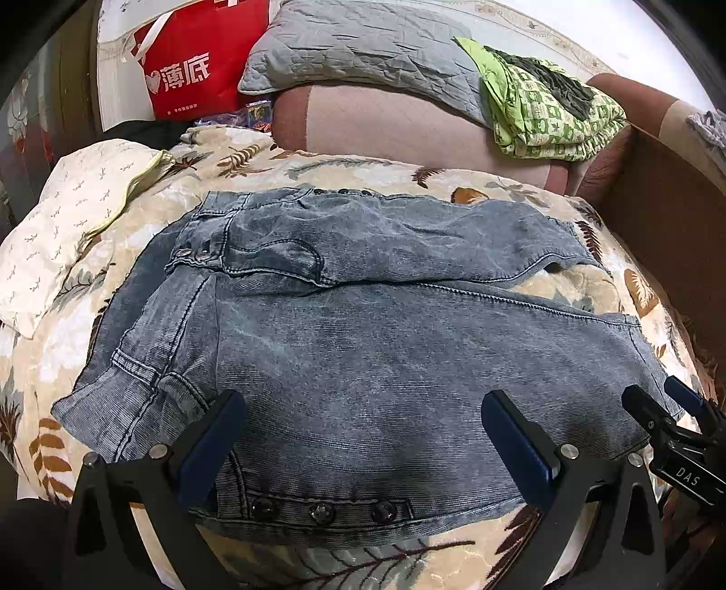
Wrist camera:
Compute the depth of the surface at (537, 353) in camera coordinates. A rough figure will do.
~21 cm.
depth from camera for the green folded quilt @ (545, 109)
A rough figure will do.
~39 cm.
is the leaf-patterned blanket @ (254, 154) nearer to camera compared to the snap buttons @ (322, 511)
No.
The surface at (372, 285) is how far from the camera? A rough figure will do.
~25 cm.
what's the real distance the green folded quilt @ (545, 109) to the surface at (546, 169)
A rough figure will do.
~18 cm.
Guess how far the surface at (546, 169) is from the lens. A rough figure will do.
~54 cm.
